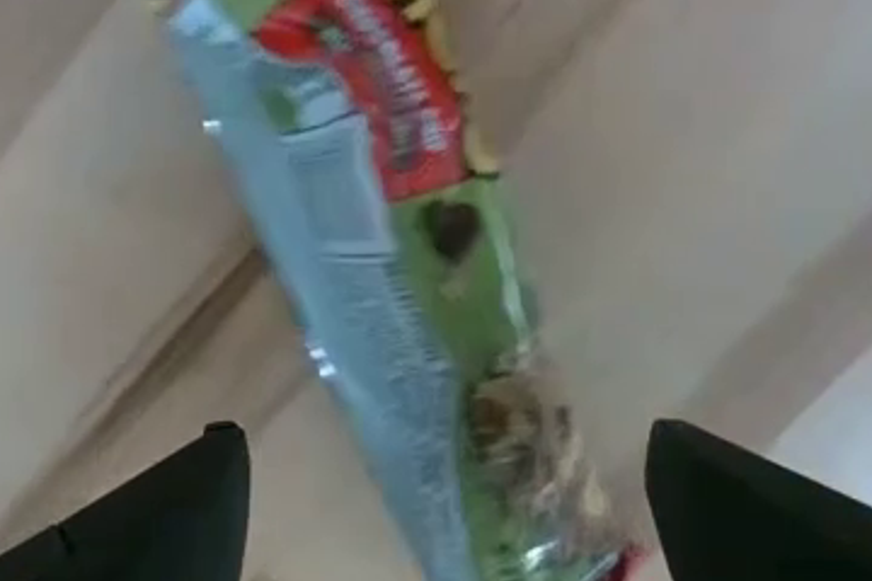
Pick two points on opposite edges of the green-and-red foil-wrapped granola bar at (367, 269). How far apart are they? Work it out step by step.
Physical size ≈ 3.0 cm
Edges: (295, 304), (501, 207)
Size in pixels = √((501 - 295)² + (304 - 207)²) = 228 px
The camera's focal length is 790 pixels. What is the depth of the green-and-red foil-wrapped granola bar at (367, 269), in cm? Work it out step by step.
Depth = focal length · physical size / size in pixels = 790 · 3.0 / 228 = 10.4 cm
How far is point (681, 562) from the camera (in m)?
0.097
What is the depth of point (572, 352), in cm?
13.4
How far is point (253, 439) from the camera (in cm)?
13.4
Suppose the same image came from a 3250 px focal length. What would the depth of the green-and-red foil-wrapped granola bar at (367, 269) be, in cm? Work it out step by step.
Depth = focal length · physical size / size in pixels = 3250 · 3.0 / 228 = 42.8 cm
